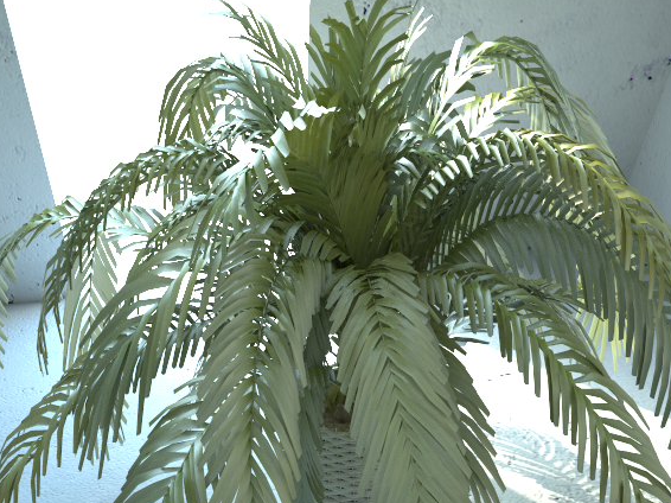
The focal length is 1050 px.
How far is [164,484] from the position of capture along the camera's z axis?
3.78ft

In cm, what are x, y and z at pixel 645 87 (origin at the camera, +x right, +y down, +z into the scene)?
(80, -42, 274)

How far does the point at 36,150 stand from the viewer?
2.55 m

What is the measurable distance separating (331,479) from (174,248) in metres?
0.44

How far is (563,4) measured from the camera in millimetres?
2466

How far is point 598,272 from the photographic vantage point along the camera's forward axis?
53.1 inches

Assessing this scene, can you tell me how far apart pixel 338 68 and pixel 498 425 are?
1.00m

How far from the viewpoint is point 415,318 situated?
48.9 inches

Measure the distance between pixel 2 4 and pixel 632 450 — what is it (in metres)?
1.55

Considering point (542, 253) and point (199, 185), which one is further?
point (199, 185)

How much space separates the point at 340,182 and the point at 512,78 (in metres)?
1.34

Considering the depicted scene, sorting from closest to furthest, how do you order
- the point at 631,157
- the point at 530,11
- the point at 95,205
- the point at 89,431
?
1. the point at 89,431
2. the point at 95,205
3. the point at 530,11
4. the point at 631,157

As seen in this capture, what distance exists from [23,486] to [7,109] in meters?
0.92

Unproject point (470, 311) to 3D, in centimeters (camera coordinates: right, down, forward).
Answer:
(16, 7, 130)

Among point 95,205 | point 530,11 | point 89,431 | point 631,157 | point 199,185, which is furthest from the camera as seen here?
point 631,157

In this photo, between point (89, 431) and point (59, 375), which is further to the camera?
point (59, 375)

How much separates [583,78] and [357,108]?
1419 millimetres

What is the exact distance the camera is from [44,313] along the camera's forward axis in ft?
4.58

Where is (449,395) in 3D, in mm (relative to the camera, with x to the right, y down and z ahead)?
(128, 161, 1203)

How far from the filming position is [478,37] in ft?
8.22

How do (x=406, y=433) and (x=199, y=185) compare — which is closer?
(x=406, y=433)

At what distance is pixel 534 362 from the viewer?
124cm

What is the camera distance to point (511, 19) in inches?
97.5
